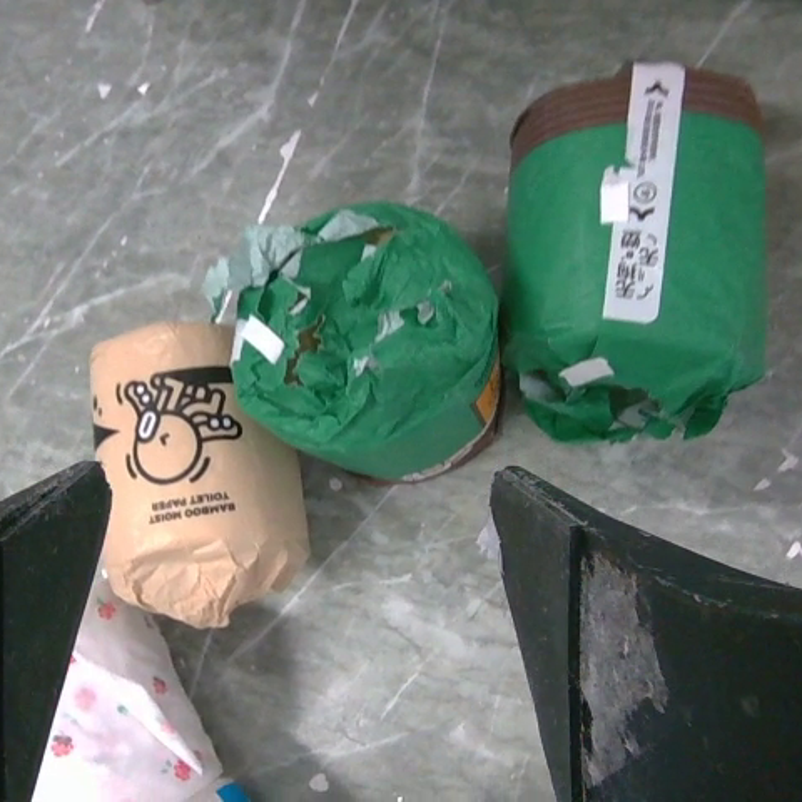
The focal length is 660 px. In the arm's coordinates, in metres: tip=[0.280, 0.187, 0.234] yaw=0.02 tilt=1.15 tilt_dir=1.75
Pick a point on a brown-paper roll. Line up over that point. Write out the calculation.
Brown-paper roll: at (208, 518)
Spot straight below the gripper: (460, 518)
Offset right in the picture ~ -0.100 m
Offset up in the picture ~ -0.003 m
Picture right, in the arm's axes = (cos(yaw), sin(yaw)) = (cos(0.02), sin(0.02)) = (1.000, 0.020)
Picture up, in the arm's axes = (-sin(yaw), cos(yaw)) = (-0.020, 1.000)
Move = offset right * picture right + offset up * picture up = -0.100 * (1.000, 0.020) + (-0.003) * (-0.020, 1.000) = (-0.100, -0.005) m
Goal = tip + move = (0.280, 0.187) + (-0.100, -0.005) = (0.180, 0.182) m
Length of the move = sqrt((-0.100)**2 + (-0.005)**2) = 0.100 m
Lined up before moving (within 0.02 m)? 0.100 >= 0.02, so no
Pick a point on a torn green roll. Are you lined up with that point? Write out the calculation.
Torn green roll: at (365, 355)
Spot straight below the gripper: (460, 518)
Offset right in the picture ~ -0.007 m
Offset up in the picture ~ 0.047 m
Picture right, in the arm's axes = (cos(yaw), sin(yaw)) = (cos(0.02), sin(0.02)) = (1.000, 0.020)
Picture up, in the arm's axes = (-sin(yaw), cos(yaw)) = (-0.020, 1.000)
Move = offset right * picture right + offset up * picture up = -0.007 * (1.000, 0.020) + 0.047 * (-0.020, 1.000) = (-0.008, 0.047) m
Goal = tip + move = (0.280, 0.187) + (-0.008, 0.047) = (0.272, 0.234) m
Length of the move = sqrt((-0.008)**2 + 0.047**2) = 0.048 m
Lined up (within 0.02 m)? 0.048 >= 0.02, so no
